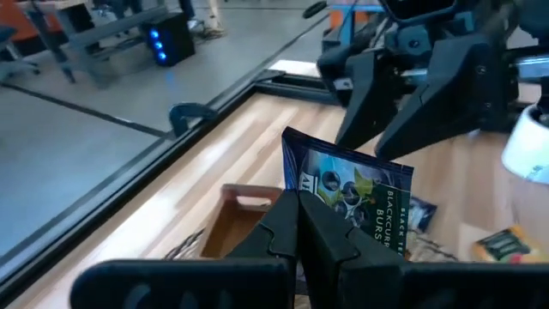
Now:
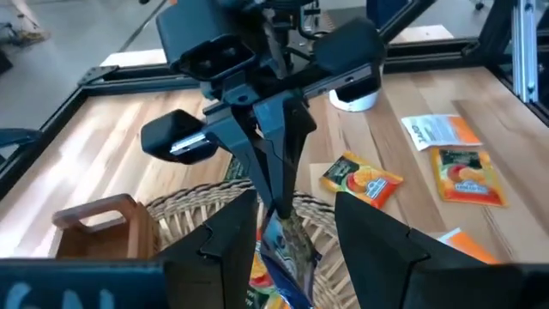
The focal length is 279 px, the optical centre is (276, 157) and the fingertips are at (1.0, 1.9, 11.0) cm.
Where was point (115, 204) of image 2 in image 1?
[269, 195]
